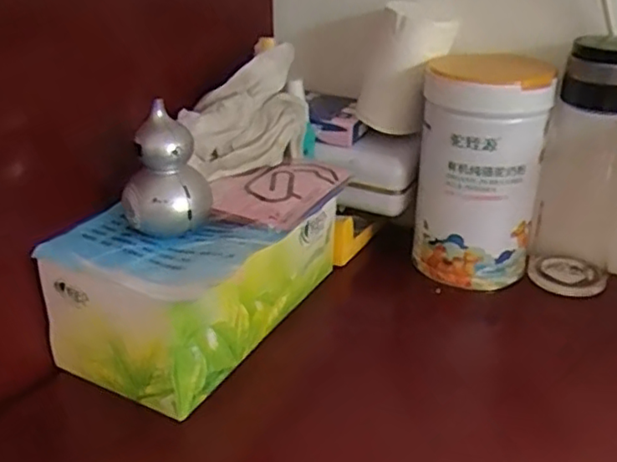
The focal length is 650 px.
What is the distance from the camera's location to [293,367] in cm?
60.0

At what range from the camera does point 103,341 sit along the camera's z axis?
43.5 cm

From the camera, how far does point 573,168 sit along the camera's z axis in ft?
1.89

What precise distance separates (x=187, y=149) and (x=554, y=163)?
1.084 feet

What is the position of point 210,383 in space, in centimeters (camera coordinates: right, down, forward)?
(-7.0, 10.9, 46.1)

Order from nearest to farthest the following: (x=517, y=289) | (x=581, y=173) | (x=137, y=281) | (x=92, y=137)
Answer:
(x=137, y=281) → (x=92, y=137) → (x=581, y=173) → (x=517, y=289)

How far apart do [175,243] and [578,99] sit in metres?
0.35

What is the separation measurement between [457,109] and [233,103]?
0.632 feet

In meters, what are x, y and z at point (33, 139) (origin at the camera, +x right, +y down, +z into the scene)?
(-0.208, -0.069, 0.484)

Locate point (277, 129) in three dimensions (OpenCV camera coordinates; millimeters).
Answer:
(-27, -90, 575)

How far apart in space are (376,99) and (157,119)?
246mm

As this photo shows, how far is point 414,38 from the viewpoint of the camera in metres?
0.58

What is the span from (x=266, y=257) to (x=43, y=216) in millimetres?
278

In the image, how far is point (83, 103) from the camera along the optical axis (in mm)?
454

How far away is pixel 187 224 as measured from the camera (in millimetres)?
467

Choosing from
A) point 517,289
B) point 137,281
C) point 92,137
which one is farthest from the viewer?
point 517,289

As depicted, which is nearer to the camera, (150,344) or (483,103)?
(150,344)

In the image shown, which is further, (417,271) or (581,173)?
(417,271)

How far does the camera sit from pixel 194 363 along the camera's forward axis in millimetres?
434

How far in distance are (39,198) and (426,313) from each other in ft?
1.27

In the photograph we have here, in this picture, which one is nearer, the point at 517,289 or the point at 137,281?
the point at 137,281

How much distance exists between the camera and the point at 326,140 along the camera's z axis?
0.67 m

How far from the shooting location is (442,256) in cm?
60.7
